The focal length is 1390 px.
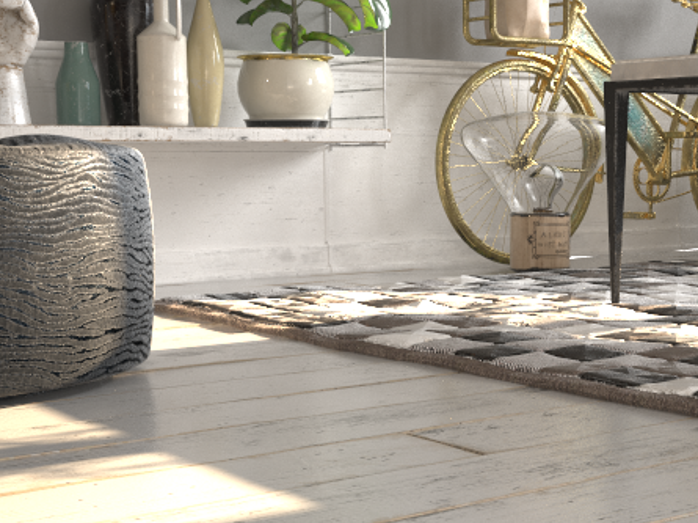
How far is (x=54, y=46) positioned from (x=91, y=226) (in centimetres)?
161

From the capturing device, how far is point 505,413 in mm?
1725

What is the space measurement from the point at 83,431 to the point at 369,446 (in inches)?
14.0

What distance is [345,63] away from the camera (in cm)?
378

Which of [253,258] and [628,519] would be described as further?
[253,258]

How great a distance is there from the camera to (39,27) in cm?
342

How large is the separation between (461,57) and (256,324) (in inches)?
68.0

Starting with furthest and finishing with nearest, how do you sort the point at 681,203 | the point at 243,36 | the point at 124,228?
the point at 681,203, the point at 243,36, the point at 124,228

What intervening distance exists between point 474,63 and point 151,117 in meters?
1.18

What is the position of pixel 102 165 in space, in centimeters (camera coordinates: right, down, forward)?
(-33, -13, 194)

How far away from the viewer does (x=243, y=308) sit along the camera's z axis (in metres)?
2.79

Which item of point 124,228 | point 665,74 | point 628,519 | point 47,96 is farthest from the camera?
point 47,96

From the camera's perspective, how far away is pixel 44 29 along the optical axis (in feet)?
11.2

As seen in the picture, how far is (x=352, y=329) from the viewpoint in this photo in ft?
8.12

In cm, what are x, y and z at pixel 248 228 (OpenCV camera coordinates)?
(-26, -9, 375)

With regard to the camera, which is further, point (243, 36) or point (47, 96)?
point (243, 36)

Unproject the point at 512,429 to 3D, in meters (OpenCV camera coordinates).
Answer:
(0.19, 0.20, 1.63)

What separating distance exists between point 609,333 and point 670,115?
2.19 meters

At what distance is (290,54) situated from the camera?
347cm

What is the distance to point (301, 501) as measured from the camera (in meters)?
1.31

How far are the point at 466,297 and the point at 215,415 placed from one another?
125 cm

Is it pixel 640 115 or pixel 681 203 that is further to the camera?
pixel 681 203

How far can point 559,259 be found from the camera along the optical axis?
371 centimetres
